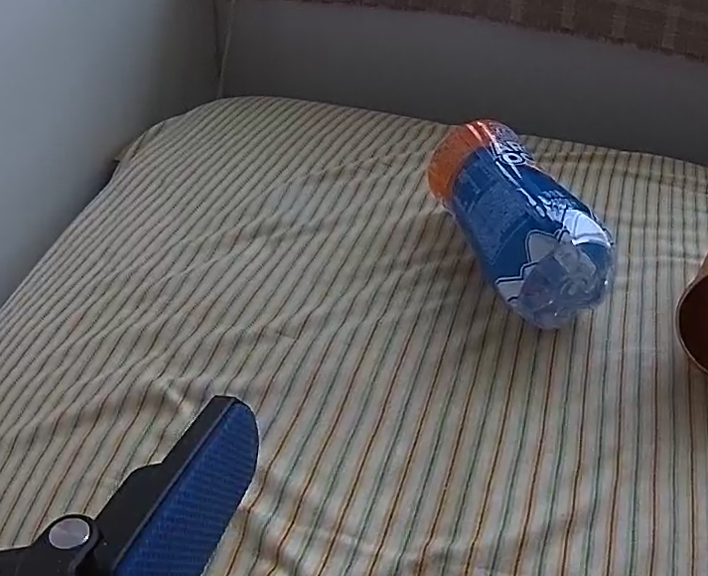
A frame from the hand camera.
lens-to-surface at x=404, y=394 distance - 28 cm
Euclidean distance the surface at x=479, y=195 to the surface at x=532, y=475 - 15 cm
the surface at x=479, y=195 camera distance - 32 cm
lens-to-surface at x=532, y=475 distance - 24 cm
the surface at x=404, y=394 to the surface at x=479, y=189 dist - 12 cm
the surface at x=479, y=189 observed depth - 32 cm
